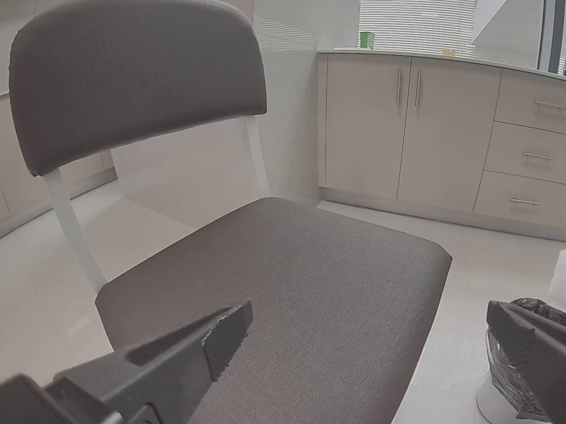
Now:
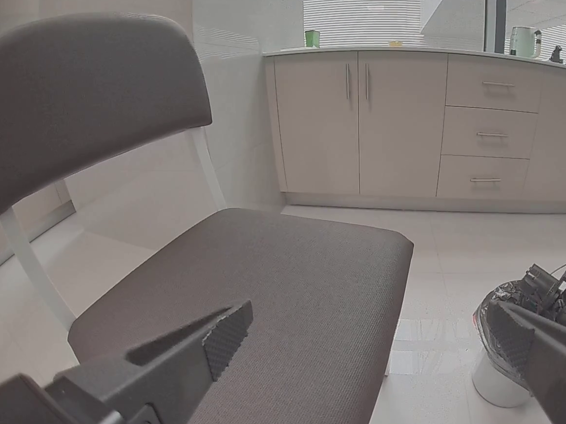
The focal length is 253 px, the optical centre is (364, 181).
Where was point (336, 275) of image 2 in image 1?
[374, 278]
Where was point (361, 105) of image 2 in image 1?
[409, 110]
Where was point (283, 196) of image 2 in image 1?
[320, 191]
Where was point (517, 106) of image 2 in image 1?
out of view
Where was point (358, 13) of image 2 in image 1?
[413, 19]
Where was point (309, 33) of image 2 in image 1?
[364, 35]
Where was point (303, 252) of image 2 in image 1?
[342, 250]
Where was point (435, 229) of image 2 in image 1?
[467, 244]
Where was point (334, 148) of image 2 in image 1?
[377, 151]
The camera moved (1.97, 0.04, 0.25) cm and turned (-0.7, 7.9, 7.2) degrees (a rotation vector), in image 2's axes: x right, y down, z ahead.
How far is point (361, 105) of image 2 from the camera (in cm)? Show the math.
Match in image 1: (409, 110)
Lens distortion: small
Corrected for the turn = (409, 110) rotated by (0.7, -7.9, -7.2) degrees = (365, 105)
Parallax in x = 365 - 361 = 4 px, too small to triangulate
Depth ~ 107.1 cm
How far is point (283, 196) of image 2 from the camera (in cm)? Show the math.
Match in image 1: (320, 191)
Lens distortion: small
Corrected for the turn = (320, 191) rotated by (0.7, -7.9, -7.2) degrees = (285, 196)
Parallax in x = 285 - 283 = 2 px, too small to triangulate
Depth ~ 131.7 cm
